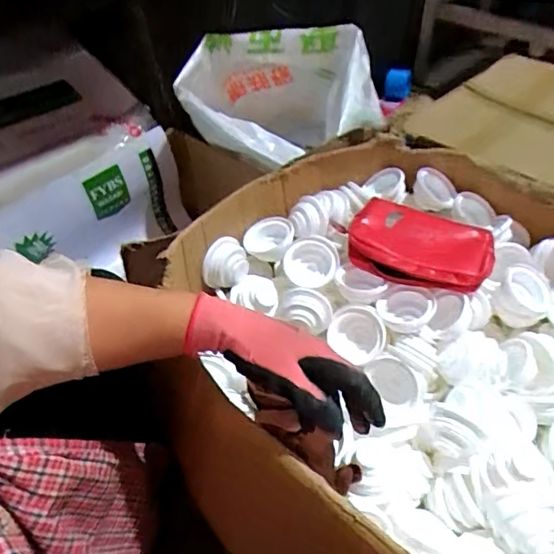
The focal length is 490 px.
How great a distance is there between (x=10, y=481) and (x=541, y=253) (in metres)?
0.738

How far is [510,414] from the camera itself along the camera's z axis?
67.1cm

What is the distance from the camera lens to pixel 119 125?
97.4 cm

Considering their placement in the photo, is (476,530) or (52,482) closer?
(52,482)

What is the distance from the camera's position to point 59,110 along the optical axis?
95.4 centimetres

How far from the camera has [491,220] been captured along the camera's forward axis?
0.759m

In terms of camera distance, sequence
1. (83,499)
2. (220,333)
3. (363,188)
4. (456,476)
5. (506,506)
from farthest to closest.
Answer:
(363,188), (456,476), (506,506), (83,499), (220,333)

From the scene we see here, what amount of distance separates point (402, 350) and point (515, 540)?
232 millimetres

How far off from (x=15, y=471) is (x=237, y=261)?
35.1 cm

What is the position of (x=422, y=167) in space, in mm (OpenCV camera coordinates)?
(228, -171, 768)

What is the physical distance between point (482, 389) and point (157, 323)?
16.54 inches

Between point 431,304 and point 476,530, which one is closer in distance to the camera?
point 476,530

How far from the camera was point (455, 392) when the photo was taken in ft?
2.048

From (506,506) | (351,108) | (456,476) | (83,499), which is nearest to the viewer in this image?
(83,499)

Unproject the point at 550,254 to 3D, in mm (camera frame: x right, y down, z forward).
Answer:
(410, -34, 739)

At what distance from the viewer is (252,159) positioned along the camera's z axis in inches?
35.61

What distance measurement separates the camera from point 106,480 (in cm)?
48.3

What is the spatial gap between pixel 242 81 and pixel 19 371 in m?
0.782

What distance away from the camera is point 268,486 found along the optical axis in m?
0.446

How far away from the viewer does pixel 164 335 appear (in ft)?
1.314

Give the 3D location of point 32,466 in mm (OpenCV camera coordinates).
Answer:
(-204, 158, 410)

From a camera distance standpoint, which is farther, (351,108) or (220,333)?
(351,108)

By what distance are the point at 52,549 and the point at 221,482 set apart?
162 millimetres
